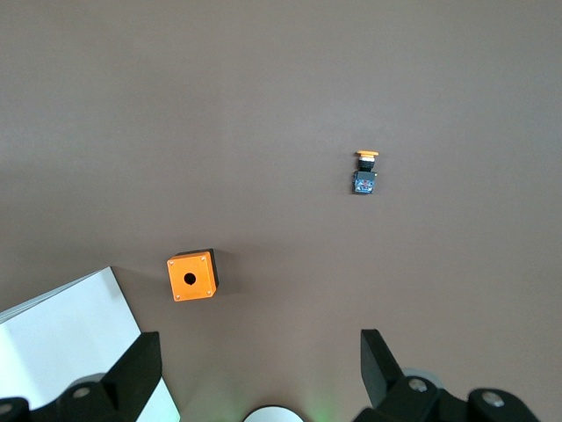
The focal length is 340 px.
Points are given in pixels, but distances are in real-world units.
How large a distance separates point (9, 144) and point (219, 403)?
0.662 meters

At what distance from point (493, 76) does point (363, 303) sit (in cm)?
49.1

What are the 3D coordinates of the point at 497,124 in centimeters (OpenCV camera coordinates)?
(40.1, -16.5, 63.0)

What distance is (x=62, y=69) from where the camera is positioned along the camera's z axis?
2.076 ft

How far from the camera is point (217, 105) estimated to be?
2.085 feet

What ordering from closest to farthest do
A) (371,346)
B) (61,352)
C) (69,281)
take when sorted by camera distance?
(371,346) < (61,352) < (69,281)

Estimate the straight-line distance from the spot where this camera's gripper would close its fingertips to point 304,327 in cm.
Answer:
54.5

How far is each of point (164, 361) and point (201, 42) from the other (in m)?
0.629

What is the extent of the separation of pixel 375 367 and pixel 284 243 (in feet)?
1.766

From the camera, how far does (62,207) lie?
660 mm

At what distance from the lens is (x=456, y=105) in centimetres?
62.8

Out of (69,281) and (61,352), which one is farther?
(69,281)

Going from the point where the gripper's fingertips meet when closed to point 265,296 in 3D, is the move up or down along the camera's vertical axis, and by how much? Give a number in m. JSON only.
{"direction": "down", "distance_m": 0.107}

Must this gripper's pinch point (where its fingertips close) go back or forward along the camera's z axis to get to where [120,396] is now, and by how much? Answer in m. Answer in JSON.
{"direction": "back", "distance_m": 0.049}

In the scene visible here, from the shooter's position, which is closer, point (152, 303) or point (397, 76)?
point (397, 76)

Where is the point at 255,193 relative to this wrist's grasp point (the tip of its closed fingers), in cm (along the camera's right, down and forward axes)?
(-4.1, -9.5, 48.8)

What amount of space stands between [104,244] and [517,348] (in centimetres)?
84.9

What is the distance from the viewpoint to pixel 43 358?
17.24 inches

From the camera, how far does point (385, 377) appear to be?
0.114 meters

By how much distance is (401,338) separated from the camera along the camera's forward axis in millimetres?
678

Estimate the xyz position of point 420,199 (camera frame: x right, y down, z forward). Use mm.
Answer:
(262, -25, 647)

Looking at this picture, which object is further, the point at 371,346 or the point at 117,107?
the point at 117,107

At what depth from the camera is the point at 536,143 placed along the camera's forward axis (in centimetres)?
63.3

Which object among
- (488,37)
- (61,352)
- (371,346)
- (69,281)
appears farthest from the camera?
(69,281)

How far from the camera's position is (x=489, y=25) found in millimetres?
611

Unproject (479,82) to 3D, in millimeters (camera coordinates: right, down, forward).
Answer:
(364, -241, 623)

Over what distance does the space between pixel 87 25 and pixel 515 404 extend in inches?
31.09
